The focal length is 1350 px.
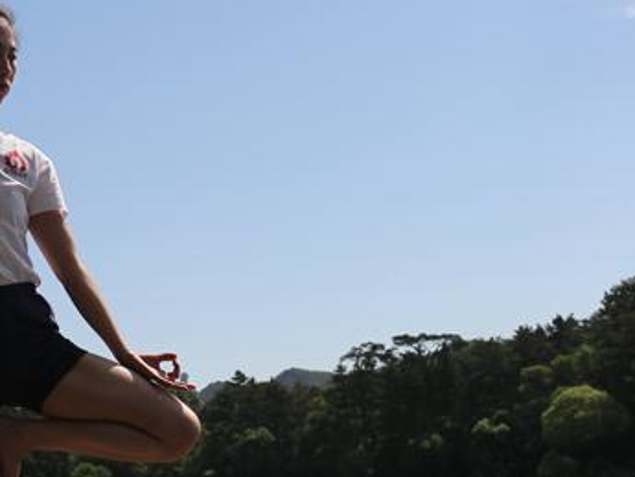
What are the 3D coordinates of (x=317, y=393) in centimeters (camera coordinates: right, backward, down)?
(-3, -5040, 573)

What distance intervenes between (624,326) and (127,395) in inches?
1646

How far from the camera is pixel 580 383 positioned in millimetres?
43641

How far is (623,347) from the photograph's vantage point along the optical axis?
42.7m

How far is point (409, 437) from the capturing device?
46476mm

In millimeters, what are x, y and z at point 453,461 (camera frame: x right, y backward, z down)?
(4455, -45592, 7392)

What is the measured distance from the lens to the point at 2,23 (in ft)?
10.4

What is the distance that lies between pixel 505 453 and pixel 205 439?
32.1 ft

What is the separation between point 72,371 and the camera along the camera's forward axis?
3.05 meters

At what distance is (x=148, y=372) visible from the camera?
10.6 ft

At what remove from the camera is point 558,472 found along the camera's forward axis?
137 feet

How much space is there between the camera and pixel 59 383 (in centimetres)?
304

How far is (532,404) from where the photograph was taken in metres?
43.9

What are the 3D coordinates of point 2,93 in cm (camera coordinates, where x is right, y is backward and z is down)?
(-76, -320, -35)
